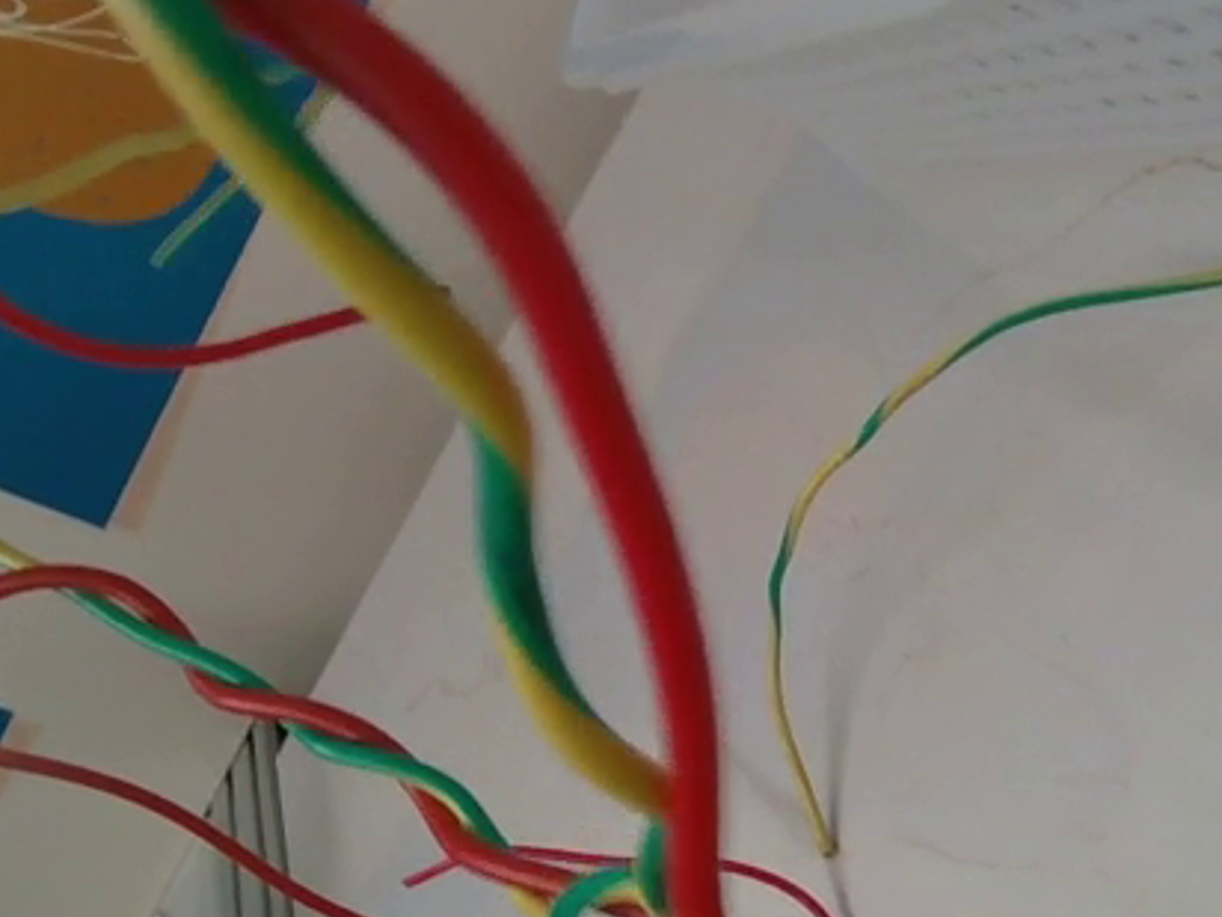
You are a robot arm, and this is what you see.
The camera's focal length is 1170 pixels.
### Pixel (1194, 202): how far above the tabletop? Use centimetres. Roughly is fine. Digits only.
0

